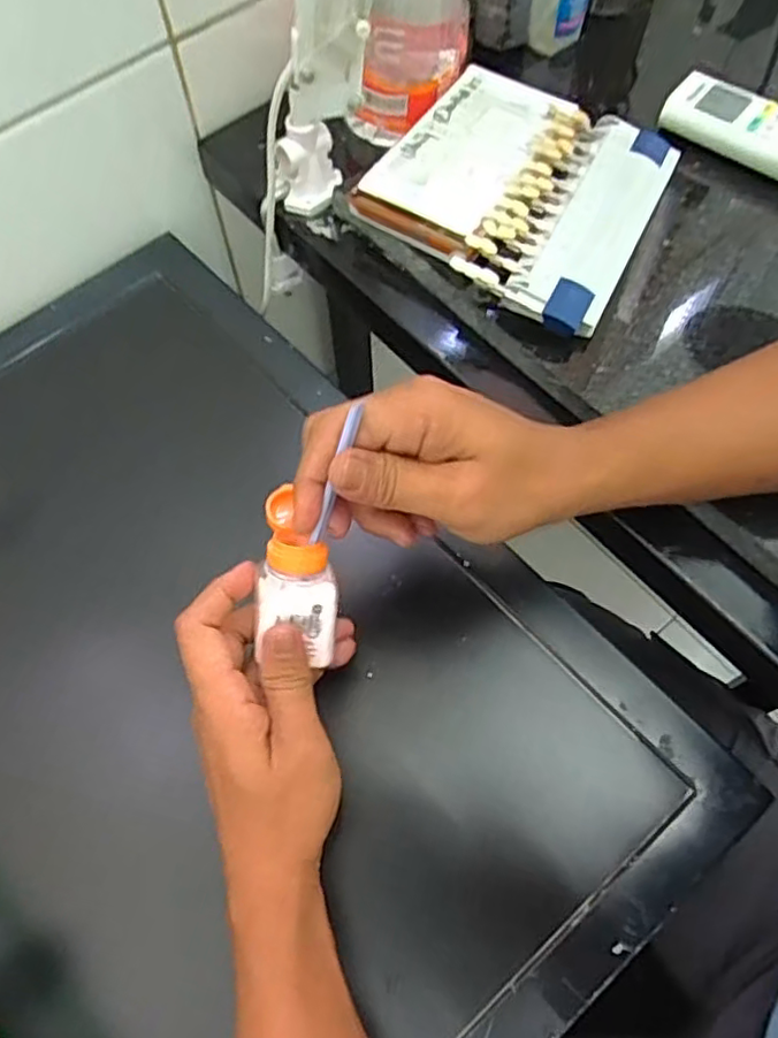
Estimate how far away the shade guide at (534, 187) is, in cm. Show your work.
Edges: (364, 174), (612, 298)
Physical span ≈ 18.2 cm
Span in pixels = sqrt((612 - 364)^2 + (298 - 174)^2) = 277 px
Focal length ≈ 670 px
Depth = focal length * physical span / span in pixels = 670 * 18.2 / 277 = 44.0 cm
